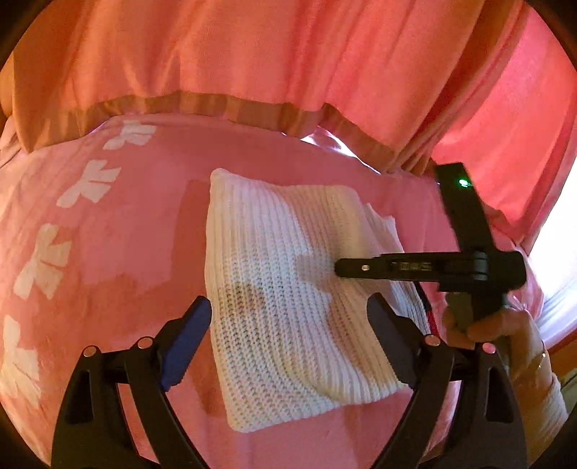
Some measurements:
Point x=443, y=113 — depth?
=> The depth is 35.7 cm.
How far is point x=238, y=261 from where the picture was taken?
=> 18.4 cm.
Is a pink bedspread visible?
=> Yes.
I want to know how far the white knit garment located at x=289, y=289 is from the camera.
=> The white knit garment located at x=289, y=289 sits about 18.4 cm away.
